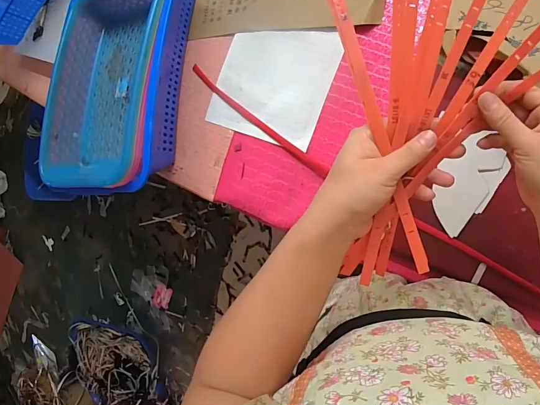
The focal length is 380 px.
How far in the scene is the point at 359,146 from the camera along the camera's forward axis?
30.1 centimetres

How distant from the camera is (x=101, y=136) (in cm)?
67.6

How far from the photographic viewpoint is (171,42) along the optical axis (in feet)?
1.92

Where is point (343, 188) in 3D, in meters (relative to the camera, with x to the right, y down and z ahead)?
(0.056, -0.011, 0.290)

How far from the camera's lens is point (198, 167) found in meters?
0.64

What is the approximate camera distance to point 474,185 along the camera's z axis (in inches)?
17.60

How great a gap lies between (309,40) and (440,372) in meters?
0.49

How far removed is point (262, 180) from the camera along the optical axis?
23.22 inches

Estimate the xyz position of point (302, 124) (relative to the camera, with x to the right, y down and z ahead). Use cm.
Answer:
(4.5, -11.5, 56.1)

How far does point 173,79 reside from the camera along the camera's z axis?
0.61 metres

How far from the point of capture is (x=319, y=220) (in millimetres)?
294

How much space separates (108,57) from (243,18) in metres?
0.29

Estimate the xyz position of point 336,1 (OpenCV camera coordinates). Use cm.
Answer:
(4.3, -16.9, 28.9)

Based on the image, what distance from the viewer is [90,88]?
67.3cm
